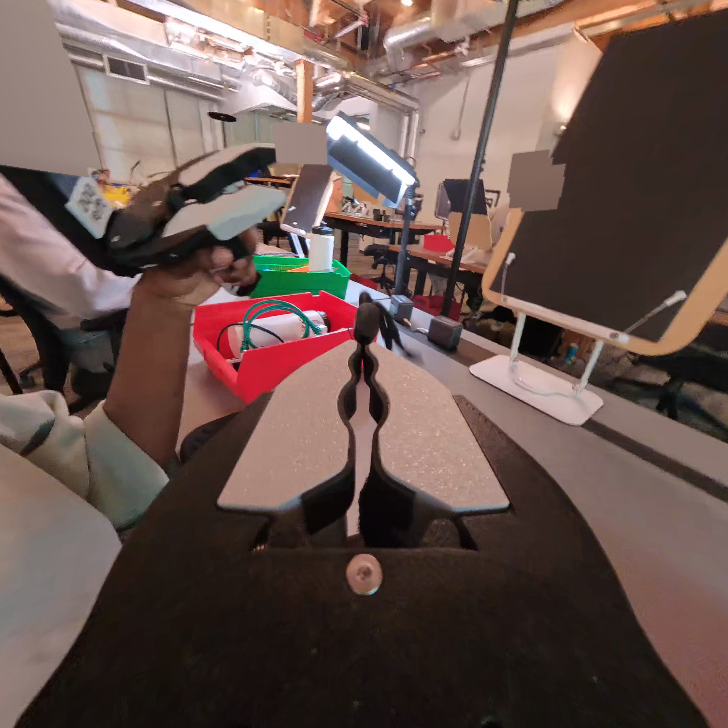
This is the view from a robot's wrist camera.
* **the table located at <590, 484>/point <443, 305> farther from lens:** point <443, 305>
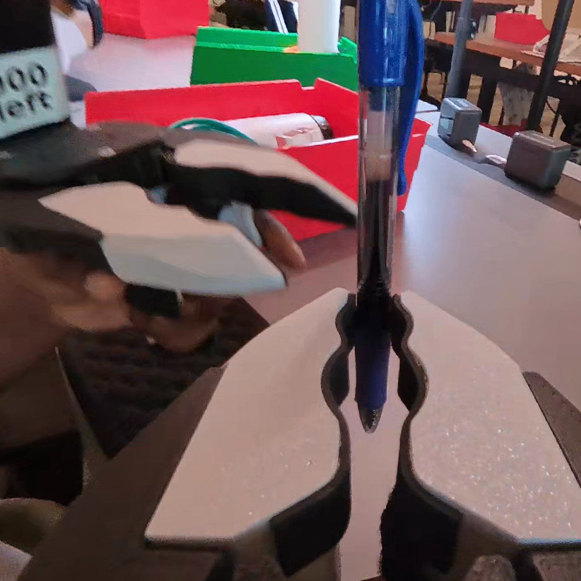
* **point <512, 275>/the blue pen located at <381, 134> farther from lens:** point <512, 275>
